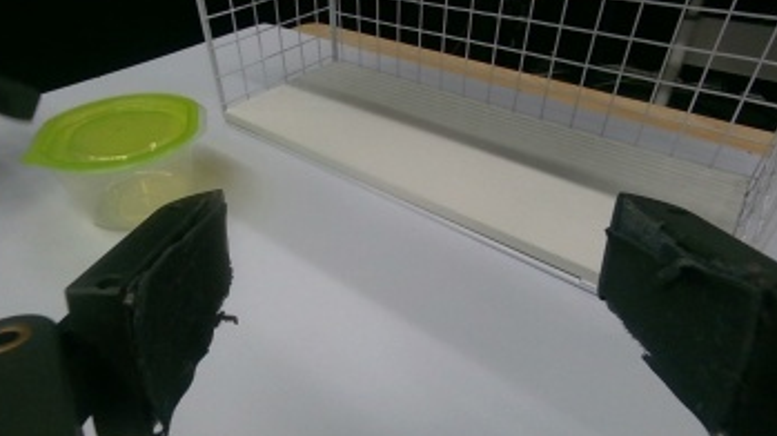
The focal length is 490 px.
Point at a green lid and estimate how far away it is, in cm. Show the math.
Pixel: (112, 134)
Edge pixels: (32, 143), (198, 122)
Size in pixels = √((198 - 32)² + (143 - 122)²) = 167 px
Real size ≈ 10.1 cm
Distance from the camera = focal length · real size / size in pixels = 490 · 10.1 / 167 = 29.6 cm
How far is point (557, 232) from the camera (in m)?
0.298
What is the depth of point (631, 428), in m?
0.211
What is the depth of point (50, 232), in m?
0.330
